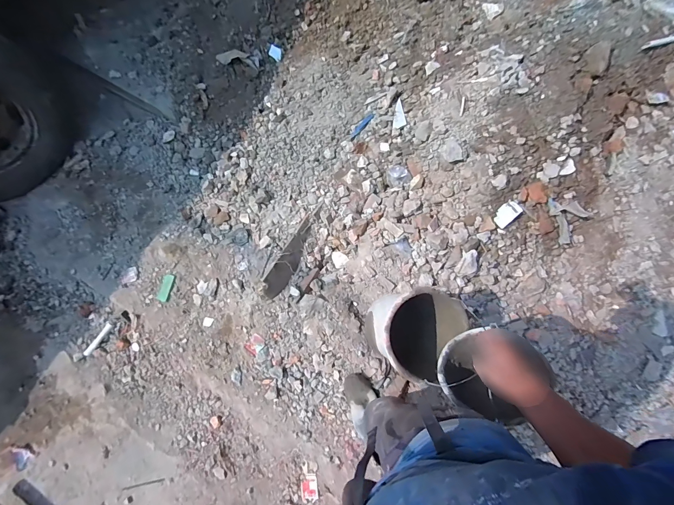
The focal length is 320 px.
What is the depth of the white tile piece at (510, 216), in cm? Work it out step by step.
Opposite edges: (495, 223), (519, 204)
True size ≈ 10.5 cm
Size in pixels = √((519 - 495)² + (223 - 204)²) = 31 px
Depth = focal length × true size / size in pixels = 320 × 10.5 / 31 = 108.4 cm
